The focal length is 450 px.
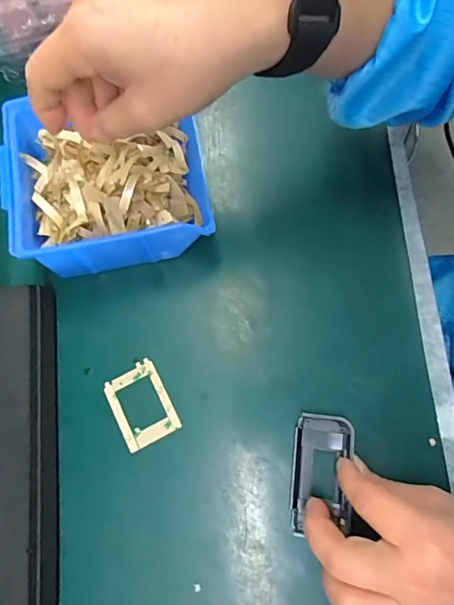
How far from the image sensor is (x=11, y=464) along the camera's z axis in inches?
11.38

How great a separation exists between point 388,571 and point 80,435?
209mm

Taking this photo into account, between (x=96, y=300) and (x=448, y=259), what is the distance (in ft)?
1.176

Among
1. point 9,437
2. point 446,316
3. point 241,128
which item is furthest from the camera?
point 446,316

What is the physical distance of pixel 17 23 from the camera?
1.161ft

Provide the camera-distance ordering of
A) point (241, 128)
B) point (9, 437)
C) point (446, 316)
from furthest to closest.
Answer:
point (446, 316)
point (241, 128)
point (9, 437)

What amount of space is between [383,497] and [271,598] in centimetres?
10.4

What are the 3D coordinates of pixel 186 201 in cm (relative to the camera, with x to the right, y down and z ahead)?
(-3.0, -7.5, 33.1)

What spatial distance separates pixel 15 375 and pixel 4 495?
7.6 centimetres

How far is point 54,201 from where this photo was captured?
0.318 metres

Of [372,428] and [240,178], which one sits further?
[240,178]

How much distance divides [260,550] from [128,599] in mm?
91

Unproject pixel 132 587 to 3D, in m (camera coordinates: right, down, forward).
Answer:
(-0.061, 0.186, 0.293)

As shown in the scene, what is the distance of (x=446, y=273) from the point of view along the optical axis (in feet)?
1.433

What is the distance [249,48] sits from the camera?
212 millimetres

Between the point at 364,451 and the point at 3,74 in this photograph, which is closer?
the point at 364,451

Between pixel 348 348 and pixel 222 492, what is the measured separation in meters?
0.135

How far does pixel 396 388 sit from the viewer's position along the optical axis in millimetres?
314

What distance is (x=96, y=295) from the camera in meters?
0.345

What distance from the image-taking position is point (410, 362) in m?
0.317

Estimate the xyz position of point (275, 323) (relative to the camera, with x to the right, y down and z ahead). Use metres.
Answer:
(0.037, 0.016, 0.337)

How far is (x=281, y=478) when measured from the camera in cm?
30.3
